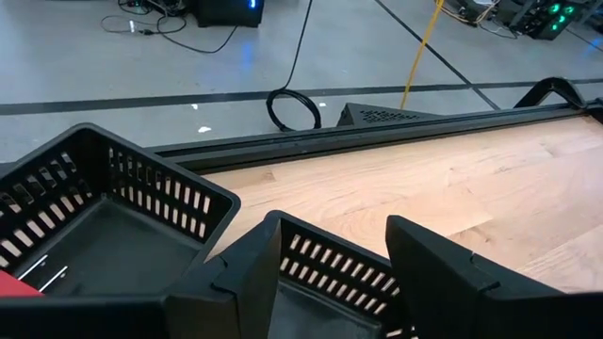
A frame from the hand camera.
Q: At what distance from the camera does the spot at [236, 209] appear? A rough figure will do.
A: ~17 cm
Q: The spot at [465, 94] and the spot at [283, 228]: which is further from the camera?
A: the spot at [465, 94]
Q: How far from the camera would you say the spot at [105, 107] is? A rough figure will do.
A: ~137 cm
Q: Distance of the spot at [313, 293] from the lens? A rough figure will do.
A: ~21 cm
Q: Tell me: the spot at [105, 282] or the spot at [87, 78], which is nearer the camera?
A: the spot at [105, 282]
